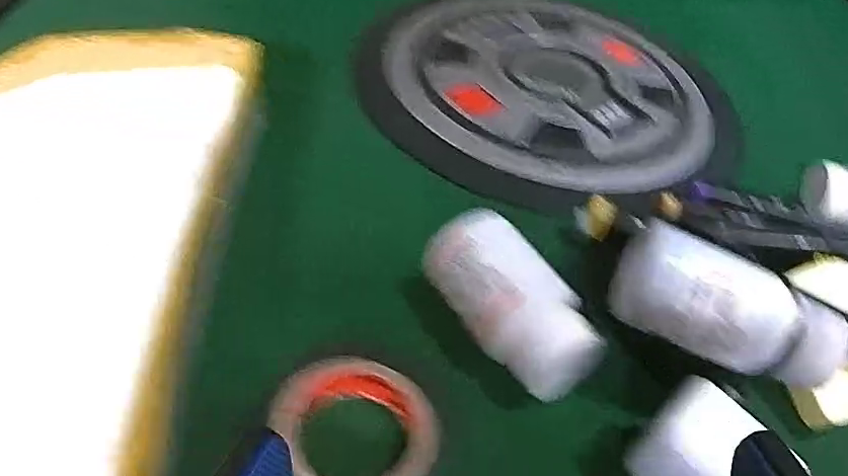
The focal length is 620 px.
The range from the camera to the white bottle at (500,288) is 20 cm.
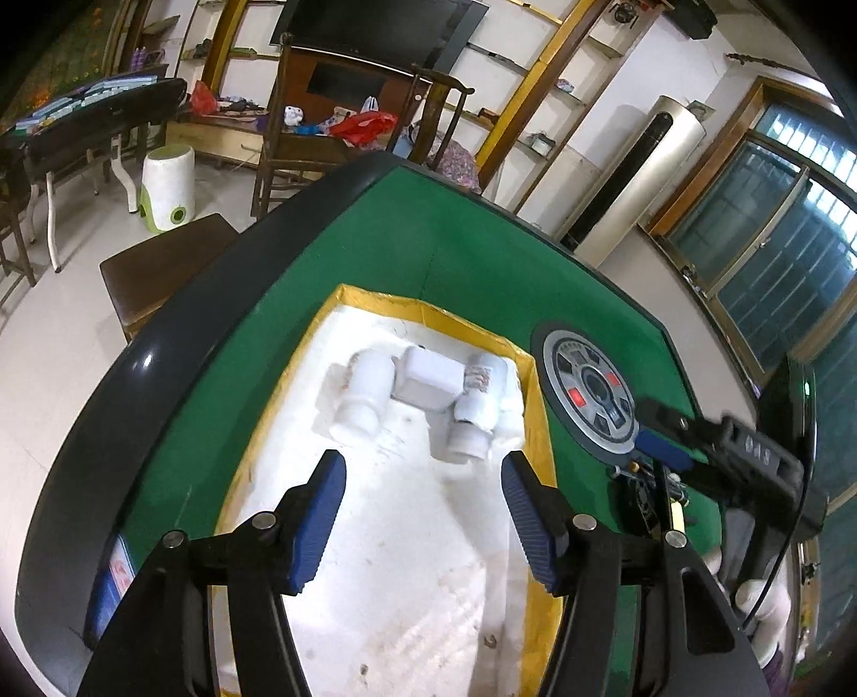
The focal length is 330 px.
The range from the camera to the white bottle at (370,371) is 22 cm.
